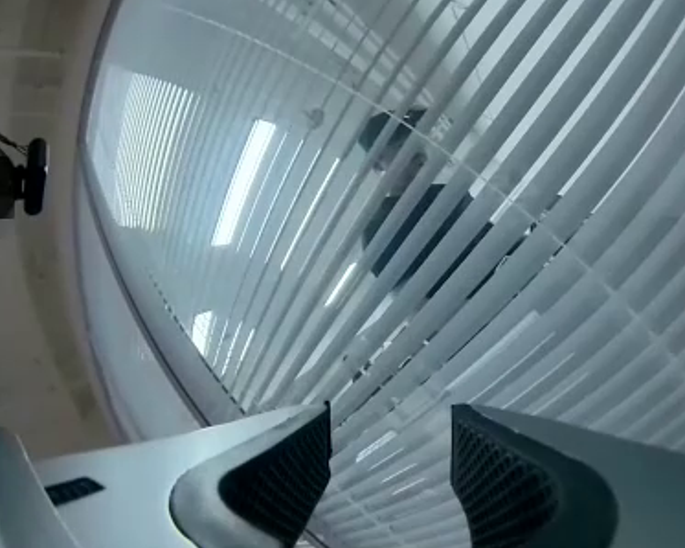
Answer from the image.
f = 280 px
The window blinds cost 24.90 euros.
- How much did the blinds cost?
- 24.90 euros
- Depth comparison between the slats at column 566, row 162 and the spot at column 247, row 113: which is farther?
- The spot at column 247, row 113
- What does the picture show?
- A two-fingered gripper with dark textured pads faces a window covered by pale blinds, with light reflections and a dark shape visible in the glass.
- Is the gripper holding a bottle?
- No, there is no bottle in the gripper.
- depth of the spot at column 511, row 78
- Approximately 0.128 metres
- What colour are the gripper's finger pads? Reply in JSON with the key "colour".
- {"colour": "black"}
